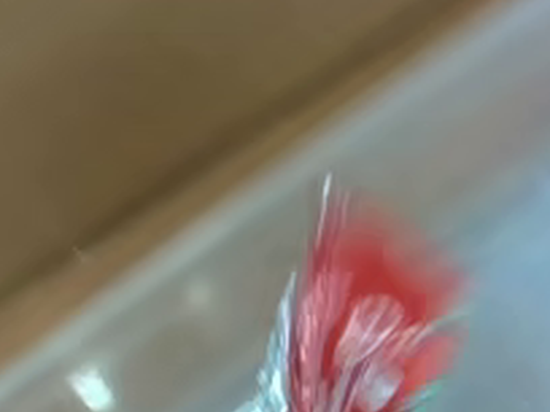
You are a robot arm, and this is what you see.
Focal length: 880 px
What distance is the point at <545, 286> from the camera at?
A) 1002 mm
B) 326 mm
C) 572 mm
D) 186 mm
B
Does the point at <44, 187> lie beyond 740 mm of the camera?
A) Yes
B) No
B
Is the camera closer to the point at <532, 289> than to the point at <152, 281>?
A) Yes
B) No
B
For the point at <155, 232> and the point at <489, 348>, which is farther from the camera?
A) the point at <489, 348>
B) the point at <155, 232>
B
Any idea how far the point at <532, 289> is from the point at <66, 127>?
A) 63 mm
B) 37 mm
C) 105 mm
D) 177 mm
D
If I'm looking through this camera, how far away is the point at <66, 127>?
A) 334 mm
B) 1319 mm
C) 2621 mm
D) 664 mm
A
